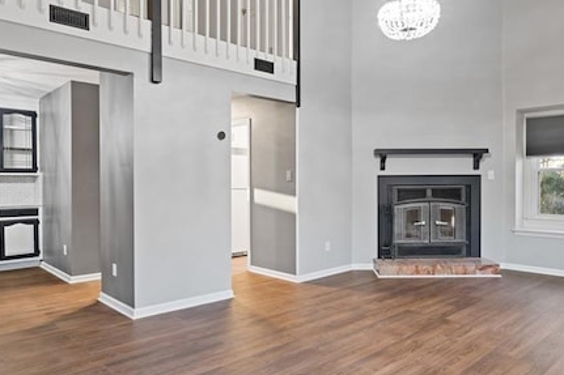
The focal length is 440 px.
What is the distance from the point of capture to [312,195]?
5.34 meters

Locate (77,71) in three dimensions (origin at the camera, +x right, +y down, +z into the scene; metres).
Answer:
(-2.18, -1.24, 4.82)

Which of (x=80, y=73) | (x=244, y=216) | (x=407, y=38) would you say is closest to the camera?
(x=407, y=38)

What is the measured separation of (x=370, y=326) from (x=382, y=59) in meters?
3.67

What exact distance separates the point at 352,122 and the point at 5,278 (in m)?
4.72

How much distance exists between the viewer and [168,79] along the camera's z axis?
13.3ft

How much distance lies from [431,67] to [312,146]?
197 cm

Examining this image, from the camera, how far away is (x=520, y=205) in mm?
5605

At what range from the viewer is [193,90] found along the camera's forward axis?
13.9 feet

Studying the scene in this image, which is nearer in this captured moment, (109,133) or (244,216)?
(109,133)

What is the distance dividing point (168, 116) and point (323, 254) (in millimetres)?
2579

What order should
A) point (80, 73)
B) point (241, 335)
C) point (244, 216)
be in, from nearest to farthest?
point (241, 335) < point (80, 73) < point (244, 216)

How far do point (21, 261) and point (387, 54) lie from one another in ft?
18.4

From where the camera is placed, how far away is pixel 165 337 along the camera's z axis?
333 cm

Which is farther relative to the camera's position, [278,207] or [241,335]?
[278,207]

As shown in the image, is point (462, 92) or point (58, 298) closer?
point (58, 298)

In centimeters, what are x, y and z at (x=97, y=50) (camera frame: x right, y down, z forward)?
(-148, -110, 363)

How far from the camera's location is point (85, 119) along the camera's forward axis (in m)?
5.38

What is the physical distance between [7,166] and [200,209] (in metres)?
3.35

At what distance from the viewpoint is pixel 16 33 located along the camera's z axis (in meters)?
3.23

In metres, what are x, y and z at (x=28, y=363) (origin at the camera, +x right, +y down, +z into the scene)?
(-1.63, 1.14, 2.86)

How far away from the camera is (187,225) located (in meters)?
4.19

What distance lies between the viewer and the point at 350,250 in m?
5.81
